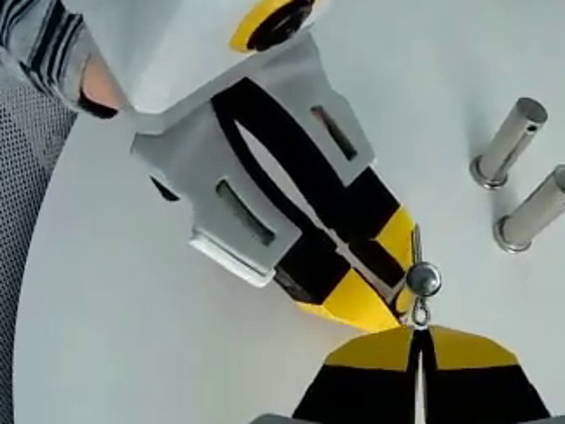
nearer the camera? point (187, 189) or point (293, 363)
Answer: Point (187, 189) is closest.
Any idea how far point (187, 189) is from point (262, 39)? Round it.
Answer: Around 5 cm.
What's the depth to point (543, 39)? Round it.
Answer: It's about 28 cm away.
